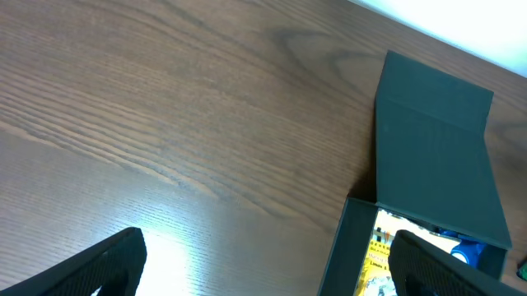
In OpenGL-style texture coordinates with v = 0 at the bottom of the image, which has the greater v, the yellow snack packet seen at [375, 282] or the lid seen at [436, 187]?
The lid
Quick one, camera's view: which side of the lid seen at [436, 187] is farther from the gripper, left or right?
Right
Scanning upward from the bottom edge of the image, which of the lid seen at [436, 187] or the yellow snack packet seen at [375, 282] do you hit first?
The yellow snack packet
